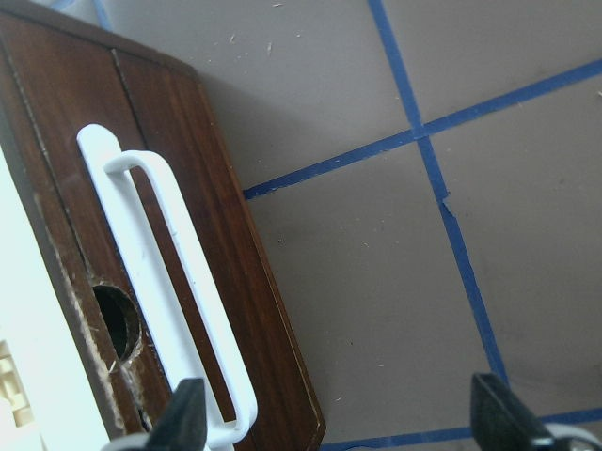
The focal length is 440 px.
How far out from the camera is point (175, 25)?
391 mm

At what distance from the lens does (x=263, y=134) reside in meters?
0.378

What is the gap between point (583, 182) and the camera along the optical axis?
30.9 cm

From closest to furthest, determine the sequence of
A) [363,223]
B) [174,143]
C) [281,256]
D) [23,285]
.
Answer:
[23,285] → [174,143] → [363,223] → [281,256]

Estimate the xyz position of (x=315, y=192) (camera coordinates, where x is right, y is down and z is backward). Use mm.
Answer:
(11, -30, -370)

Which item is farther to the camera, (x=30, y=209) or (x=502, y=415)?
(x=30, y=209)

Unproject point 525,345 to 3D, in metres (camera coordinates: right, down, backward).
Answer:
(0.171, 0.091, -0.335)

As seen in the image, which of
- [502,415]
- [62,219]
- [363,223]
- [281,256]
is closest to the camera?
[502,415]

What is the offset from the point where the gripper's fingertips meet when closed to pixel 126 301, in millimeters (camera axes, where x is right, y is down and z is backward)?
(-103, -20, -65)

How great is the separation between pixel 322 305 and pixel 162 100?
0.690ft

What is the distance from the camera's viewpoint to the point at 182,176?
1.005ft

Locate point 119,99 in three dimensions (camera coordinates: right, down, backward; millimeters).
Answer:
(-113, -79, -269)

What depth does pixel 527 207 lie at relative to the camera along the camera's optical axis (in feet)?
1.057

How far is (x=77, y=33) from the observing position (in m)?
0.253

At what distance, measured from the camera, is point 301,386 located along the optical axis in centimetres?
37.2

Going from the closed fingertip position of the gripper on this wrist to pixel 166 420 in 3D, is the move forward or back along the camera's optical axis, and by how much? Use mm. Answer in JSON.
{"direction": "back", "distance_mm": 42}

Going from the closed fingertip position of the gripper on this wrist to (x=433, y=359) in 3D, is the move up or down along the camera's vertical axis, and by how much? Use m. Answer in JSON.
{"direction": "down", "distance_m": 0.051}

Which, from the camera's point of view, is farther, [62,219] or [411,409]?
[411,409]

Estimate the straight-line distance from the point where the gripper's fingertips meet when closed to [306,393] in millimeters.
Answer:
232

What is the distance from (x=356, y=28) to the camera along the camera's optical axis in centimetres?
34.3

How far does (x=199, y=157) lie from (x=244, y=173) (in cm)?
5.8

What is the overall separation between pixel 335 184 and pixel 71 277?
22.2 centimetres

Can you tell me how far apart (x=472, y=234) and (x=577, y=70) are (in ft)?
0.438

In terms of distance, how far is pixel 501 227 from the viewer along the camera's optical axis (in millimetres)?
329

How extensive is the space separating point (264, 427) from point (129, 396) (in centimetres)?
12.9

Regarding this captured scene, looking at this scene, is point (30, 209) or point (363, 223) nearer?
point (30, 209)

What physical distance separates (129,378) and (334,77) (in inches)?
10.44
